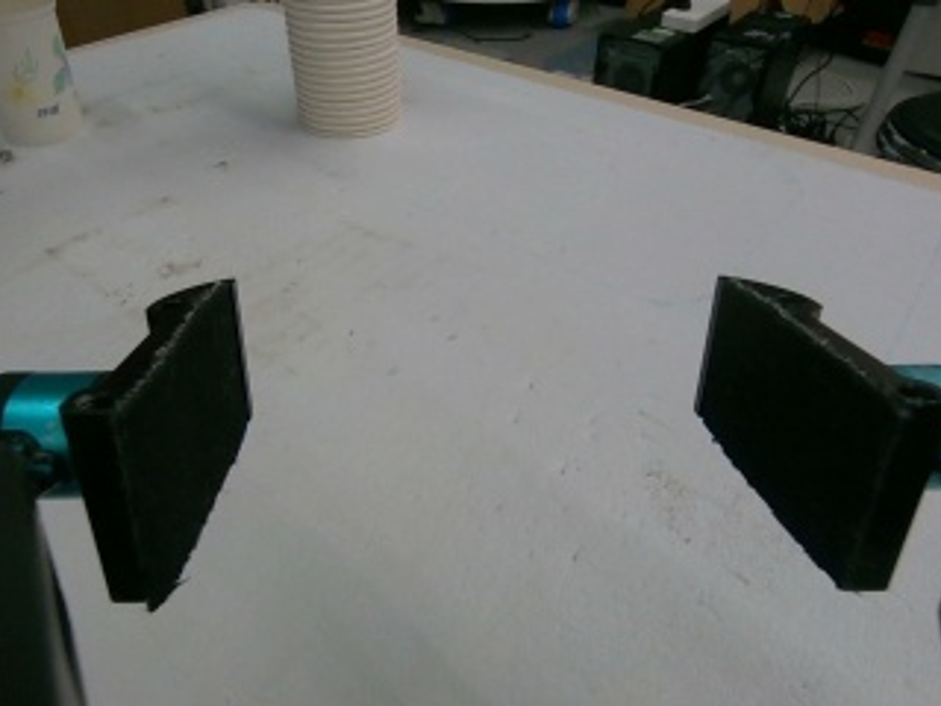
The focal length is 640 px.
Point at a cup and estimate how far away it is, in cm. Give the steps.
Position in the image: (342, 30)
Endpoints: (295, 69), (398, 69)
Size in pixels = 398 − 295 = 103 px
Real size ≈ 6.7 cm
Distance = focal length × real size / size in pixels = 640 × 6.7 / 103 = 41.6 cm
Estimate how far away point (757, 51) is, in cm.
149.9
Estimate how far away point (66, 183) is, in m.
0.394
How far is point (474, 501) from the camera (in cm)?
21.6
